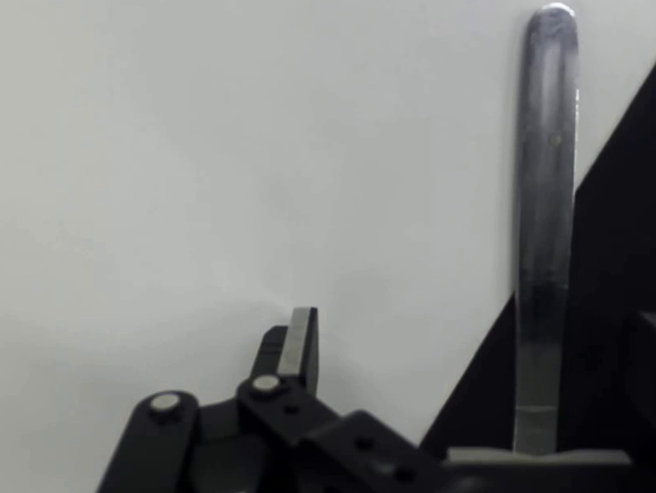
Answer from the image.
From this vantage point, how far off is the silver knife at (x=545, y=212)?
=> 6.0 in
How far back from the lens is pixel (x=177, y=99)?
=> 6.1 in
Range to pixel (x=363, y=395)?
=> 6.6 in
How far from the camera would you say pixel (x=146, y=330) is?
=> 6.6 in
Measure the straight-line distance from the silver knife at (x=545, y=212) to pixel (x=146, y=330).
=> 4.8 in
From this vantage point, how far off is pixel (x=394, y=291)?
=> 6.3 in
